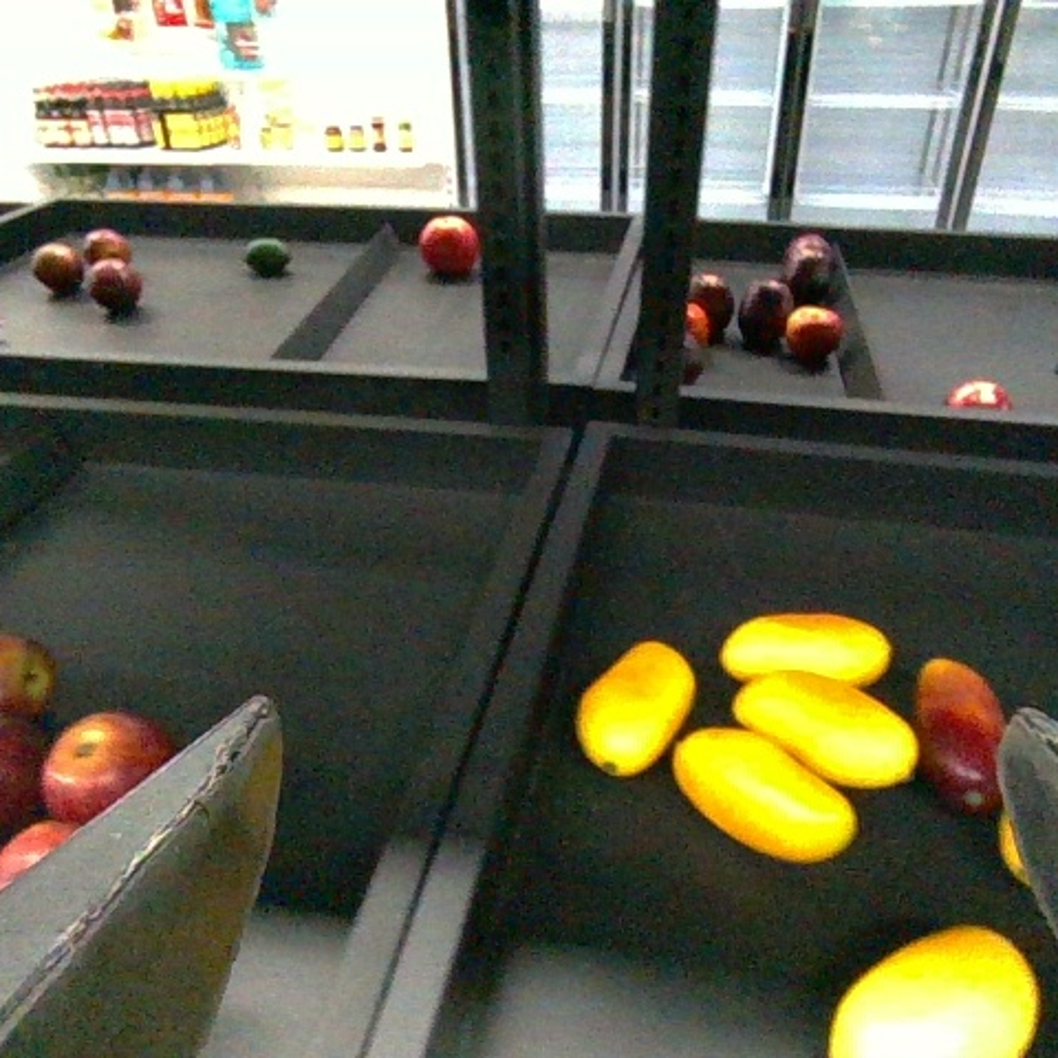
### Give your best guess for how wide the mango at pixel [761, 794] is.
6.0 centimeters

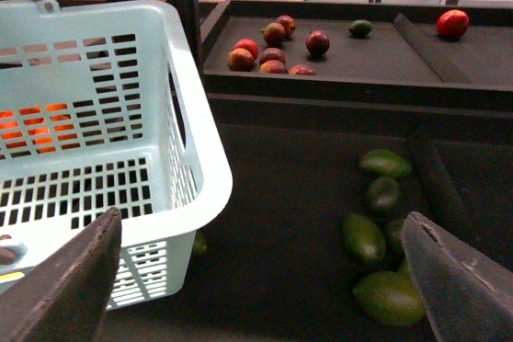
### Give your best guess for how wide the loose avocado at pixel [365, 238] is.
8.3 centimeters

